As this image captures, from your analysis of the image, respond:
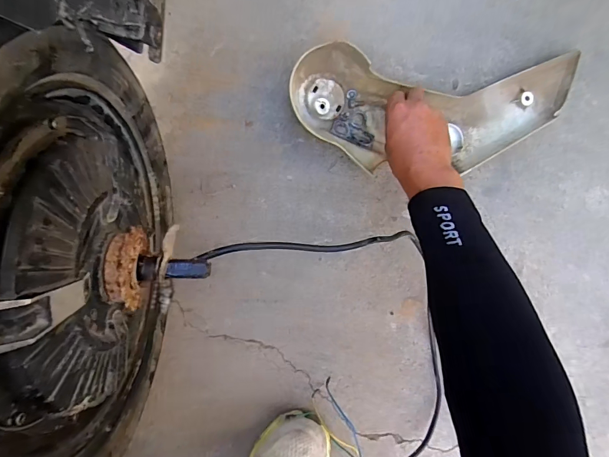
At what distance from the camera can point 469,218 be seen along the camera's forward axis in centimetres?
36.1

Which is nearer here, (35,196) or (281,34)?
(35,196)

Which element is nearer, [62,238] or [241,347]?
[62,238]

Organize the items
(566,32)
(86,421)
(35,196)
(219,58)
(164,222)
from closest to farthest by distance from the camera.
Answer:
1. (35,196)
2. (86,421)
3. (164,222)
4. (219,58)
5. (566,32)

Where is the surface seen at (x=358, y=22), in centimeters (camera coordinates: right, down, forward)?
(7.5, -28.7, 50.5)

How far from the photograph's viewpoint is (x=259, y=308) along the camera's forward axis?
0.506 m

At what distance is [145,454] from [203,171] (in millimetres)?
399

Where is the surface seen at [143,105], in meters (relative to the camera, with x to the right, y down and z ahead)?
(-0.155, -0.118, 0.348)

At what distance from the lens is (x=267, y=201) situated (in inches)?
19.58

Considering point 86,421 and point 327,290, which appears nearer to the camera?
point 86,421

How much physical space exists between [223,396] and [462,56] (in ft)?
1.946

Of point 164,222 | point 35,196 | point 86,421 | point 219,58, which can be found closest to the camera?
point 35,196

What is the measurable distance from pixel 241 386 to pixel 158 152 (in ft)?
1.081

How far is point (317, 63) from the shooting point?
0.474 metres

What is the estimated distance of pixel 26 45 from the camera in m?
0.185

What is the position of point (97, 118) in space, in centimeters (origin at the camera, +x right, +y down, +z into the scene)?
(-17.3, -9.2, 30.4)

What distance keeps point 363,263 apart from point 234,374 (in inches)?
9.38

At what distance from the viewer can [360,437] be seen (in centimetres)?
52.5

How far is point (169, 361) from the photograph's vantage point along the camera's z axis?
0.496 metres

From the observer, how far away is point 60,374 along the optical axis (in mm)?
224

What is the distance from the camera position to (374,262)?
52.2cm

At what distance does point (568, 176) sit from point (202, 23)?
56.9 cm

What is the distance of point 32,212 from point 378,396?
49.3 cm
